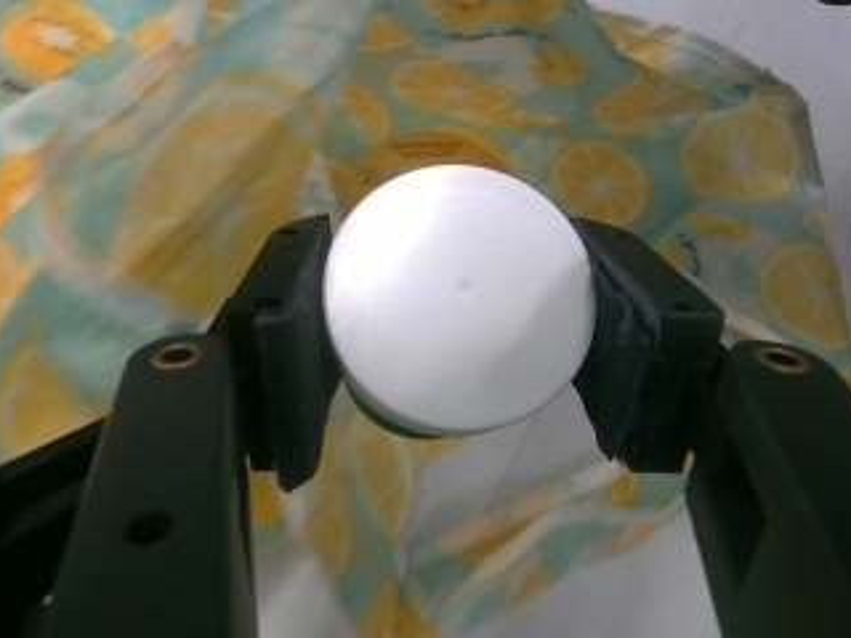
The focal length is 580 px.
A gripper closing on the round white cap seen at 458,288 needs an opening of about 4 cm.
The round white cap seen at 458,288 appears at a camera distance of 9 cm.
